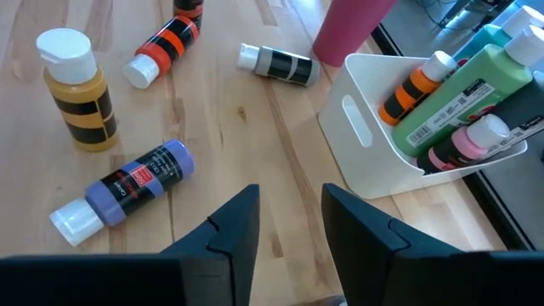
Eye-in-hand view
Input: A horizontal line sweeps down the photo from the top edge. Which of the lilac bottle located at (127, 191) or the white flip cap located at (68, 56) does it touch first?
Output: the white flip cap
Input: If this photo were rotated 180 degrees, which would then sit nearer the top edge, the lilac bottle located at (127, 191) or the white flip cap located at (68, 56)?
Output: the lilac bottle
